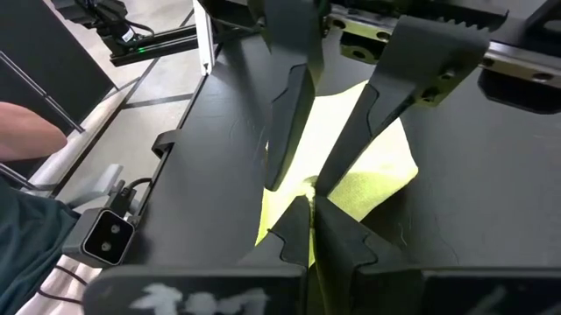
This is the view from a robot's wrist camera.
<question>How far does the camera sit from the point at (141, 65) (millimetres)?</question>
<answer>Roughly 2592 mm.</answer>
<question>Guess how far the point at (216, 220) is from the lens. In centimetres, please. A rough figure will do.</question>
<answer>It's roughly 28 cm from the lens.</answer>
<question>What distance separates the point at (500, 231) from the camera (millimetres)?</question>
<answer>Its depth is about 205 mm.</answer>
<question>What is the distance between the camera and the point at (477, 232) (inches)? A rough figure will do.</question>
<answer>Depth: 8 in.</answer>
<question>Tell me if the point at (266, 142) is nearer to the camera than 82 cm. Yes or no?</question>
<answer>yes</answer>
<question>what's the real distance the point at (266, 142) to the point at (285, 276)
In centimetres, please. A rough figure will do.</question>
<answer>About 30 cm apart.</answer>
